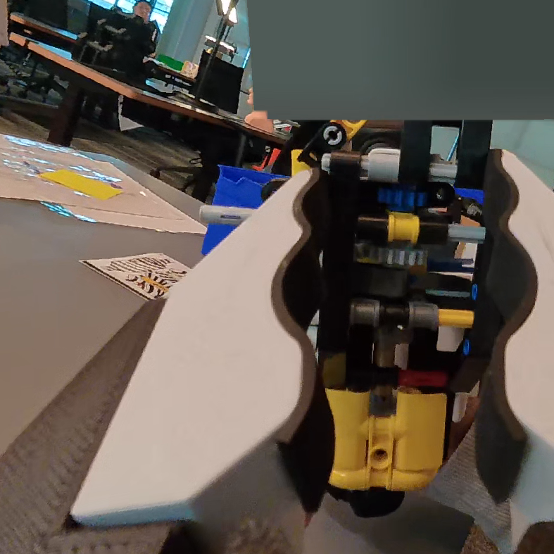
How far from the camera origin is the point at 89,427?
81mm

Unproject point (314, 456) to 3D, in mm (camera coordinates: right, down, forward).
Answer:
(6, 23, 76)

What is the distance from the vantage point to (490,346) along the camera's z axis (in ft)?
0.517

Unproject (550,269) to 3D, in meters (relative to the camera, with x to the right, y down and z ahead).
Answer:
(0.048, -0.001, 0.092)

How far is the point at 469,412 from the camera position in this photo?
0.928 feet

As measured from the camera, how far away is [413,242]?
0.479 feet

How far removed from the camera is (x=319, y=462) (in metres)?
0.081

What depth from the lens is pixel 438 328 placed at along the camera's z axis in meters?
0.165

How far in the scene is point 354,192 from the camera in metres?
0.145

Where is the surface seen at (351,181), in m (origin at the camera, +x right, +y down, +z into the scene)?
(0.020, -0.025, 0.143)

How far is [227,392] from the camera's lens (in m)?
0.082

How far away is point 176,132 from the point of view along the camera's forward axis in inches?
113.77
